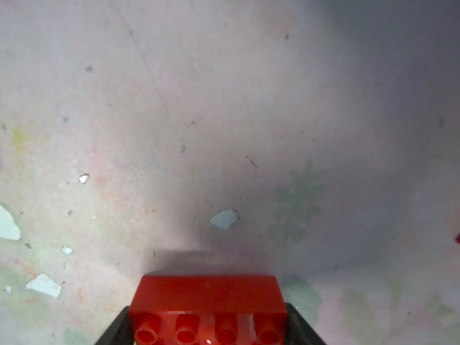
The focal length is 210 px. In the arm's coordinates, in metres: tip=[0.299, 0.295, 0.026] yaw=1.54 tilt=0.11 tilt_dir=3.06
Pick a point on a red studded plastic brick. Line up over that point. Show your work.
Red studded plastic brick: pixel (202, 320)
Where the gripper would land: (203, 313)
Gap right in the picture: about 0.000 m
Gap up in the picture: about 0.005 m, ignoring height (the point only appears below the landing spot because of the viewpoint)
Picture right, in the arm's axes = (cos(yaw), sin(yaw)) = (cos(1.54), sin(1.54)) = (0.031, 1.000)
Picture up, in the arm's axes = (-sin(yaw), cos(yaw)) = (-1.000, 0.031)
Move = gap right * picture right + gap up * picture up = 0.000 * (0.031, 1.000) + 0.005 * (-1.000, 0.031) = (-0.005, 0.000) m
New position = tip + move = (0.299, 0.295) + (-0.005, 0.000) = (0.294, 0.295) m
Distance to move = sqrt((-0.005)^2 + 0.000^2) = 0.005 m
Lined up before moving (within 0.02 m)? 0.005 < 0.02, so yes
